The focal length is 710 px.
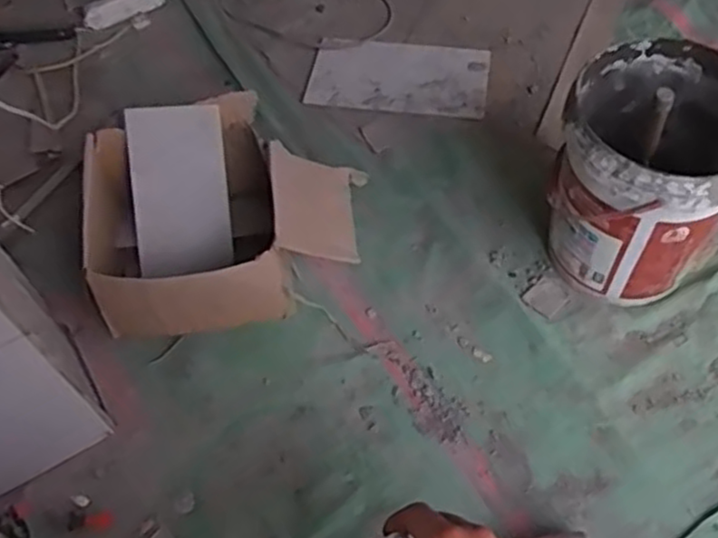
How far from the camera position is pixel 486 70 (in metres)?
1.581

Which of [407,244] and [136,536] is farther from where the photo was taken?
[407,244]

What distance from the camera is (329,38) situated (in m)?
1.681

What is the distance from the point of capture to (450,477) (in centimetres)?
109.6

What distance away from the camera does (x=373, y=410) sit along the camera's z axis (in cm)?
115.9

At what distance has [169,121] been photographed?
4.266ft

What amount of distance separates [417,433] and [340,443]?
4.91 inches

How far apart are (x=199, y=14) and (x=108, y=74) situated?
267mm

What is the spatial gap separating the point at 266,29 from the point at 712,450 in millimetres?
1320

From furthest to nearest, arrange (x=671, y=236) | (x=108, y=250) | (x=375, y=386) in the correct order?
(x=108, y=250), (x=375, y=386), (x=671, y=236)

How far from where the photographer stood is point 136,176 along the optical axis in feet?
4.294

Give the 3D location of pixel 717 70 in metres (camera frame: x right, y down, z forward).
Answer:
(0.578, -0.321, 1.098)

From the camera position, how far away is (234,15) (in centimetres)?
173.4

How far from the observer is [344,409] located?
3.813ft

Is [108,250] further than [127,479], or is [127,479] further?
[108,250]

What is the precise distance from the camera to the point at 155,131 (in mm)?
1302

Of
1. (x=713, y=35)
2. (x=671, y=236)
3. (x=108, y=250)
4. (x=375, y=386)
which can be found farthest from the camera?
(x=713, y=35)

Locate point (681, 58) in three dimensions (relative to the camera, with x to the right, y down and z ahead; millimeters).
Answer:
(530, -348, 1127)

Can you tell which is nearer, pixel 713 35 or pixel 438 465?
pixel 438 465

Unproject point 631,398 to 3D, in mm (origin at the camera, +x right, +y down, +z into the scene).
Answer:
(453, 217, 1138)

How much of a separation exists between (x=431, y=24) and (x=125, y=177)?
83.4cm

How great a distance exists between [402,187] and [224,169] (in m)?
0.347

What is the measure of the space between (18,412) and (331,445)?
0.444m
